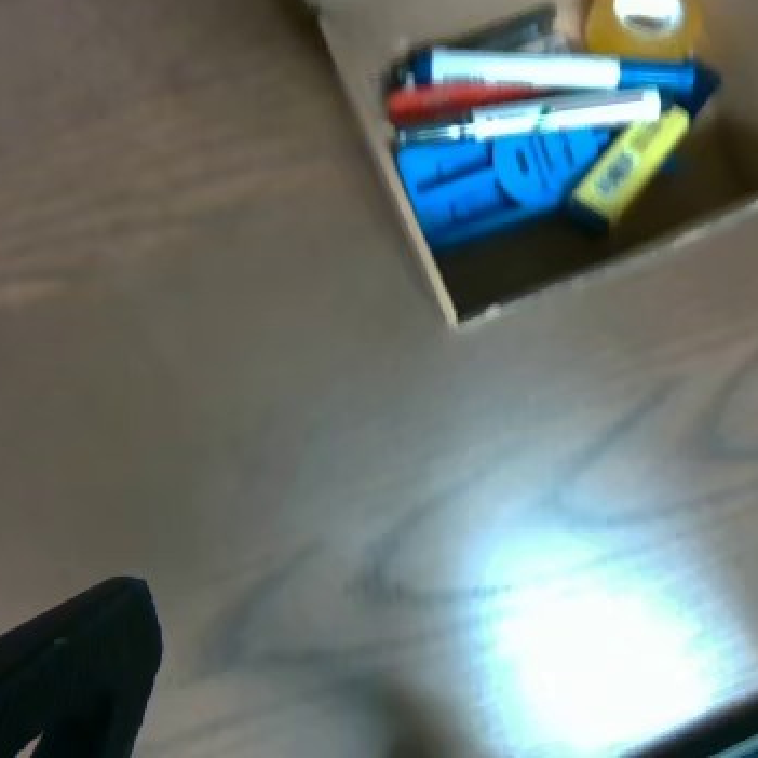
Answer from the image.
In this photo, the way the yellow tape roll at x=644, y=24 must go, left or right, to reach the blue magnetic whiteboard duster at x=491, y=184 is left.
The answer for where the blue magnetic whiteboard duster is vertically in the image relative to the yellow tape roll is down.
